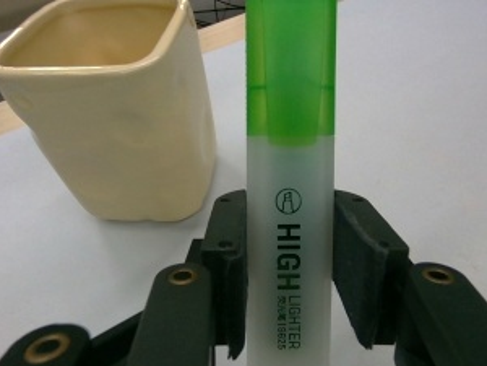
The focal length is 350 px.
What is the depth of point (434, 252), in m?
0.218
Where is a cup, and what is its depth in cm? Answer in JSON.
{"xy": [96, 69], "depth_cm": 14.3}
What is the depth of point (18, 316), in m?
0.197
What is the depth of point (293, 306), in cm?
9.2
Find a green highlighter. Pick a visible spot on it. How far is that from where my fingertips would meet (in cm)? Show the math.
Where the fingertips would meet: at (289, 218), depth ≈ 11.4 cm
Green highlighter: at (289, 25), depth ≈ 8.1 cm
Ahead = object depth - fingertip depth = 8.1 - 11.4 = -3.3 cm
Right of the fingertips ≈ -0.3 cm
Down from the fingertips ≈ -4.7 cm
Straight-line distance = sqrt(ahead^2 + right^2 + down^2) = sqrt((-3.3)^2 + (-0.3)^2 + (-4.7)^2) = 5.8 cm
